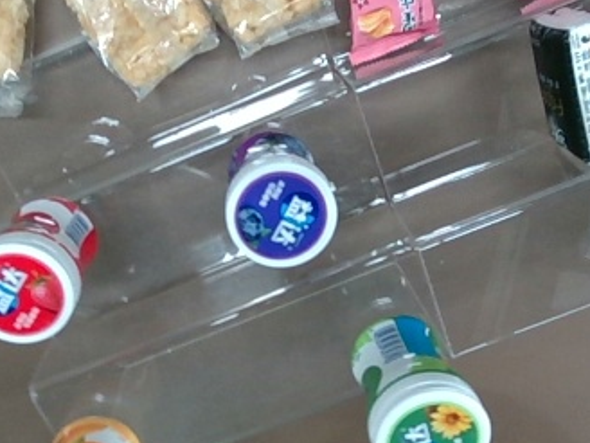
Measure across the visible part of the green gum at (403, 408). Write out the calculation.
True size ≈ 4.8 cm
Endpoints: (368, 426), (461, 379)
Size in pixels = √((461 - 368)² + (426 - 379)²) = 104 px
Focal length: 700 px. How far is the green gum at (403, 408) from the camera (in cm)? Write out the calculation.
Depth = focal length · true size / size in pixels = 700 · 4.8 / 104 = 32.3 cm
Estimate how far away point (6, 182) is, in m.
0.493
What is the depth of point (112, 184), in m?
0.498
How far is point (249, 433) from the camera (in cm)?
41.3
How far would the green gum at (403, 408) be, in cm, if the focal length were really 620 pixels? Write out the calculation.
Depth = focal length · true size / size in pixels = 620 · 4.8 / 104 = 28.6 cm
